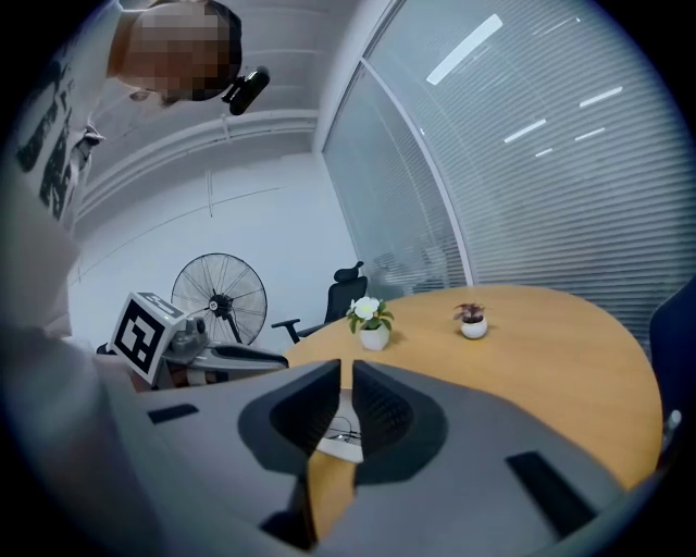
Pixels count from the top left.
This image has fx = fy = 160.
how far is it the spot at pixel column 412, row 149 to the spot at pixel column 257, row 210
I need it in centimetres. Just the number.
158.3
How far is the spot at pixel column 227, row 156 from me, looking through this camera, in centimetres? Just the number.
145.3
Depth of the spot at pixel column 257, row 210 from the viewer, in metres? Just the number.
1.550
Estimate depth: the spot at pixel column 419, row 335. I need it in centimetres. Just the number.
43.9
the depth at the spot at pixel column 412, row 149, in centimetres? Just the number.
72.7
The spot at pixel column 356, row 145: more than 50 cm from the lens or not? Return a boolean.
true
